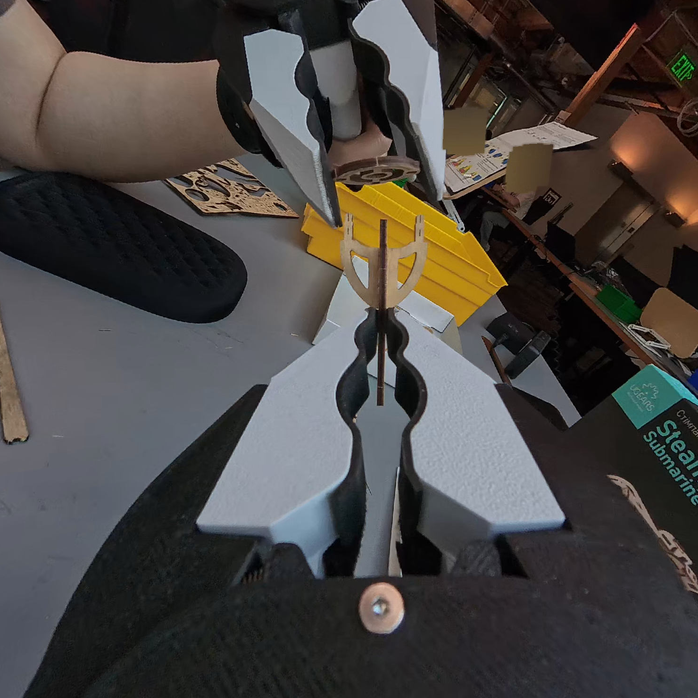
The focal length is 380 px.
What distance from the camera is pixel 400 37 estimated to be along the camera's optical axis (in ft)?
0.496

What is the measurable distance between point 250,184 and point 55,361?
419mm

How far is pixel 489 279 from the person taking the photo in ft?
1.733

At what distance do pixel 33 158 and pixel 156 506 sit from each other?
0.382 m

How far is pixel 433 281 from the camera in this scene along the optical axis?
53.8cm

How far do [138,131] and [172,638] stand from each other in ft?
1.155

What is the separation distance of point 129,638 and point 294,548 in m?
0.023

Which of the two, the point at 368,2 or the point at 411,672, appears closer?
the point at 411,672

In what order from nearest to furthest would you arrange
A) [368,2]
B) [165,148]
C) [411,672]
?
[411,672], [368,2], [165,148]

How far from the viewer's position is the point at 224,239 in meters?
0.438

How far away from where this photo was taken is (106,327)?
28.0cm

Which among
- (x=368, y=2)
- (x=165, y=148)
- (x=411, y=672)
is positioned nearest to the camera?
(x=411, y=672)

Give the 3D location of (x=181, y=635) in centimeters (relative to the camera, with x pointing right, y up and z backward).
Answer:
(-2.0, -3.6, -5.1)

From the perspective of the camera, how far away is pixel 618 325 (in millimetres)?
1724

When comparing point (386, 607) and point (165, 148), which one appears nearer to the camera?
point (386, 607)

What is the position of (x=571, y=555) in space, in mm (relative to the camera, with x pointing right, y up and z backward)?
(35, -32, -57)

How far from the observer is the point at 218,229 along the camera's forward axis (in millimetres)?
449

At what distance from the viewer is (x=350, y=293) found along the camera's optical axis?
49.5 centimetres

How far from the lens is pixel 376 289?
0.138 m

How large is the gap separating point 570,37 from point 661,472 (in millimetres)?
5715

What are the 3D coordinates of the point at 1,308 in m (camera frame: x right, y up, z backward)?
(-0.207, 0.025, -0.254)

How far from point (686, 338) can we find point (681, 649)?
2243mm
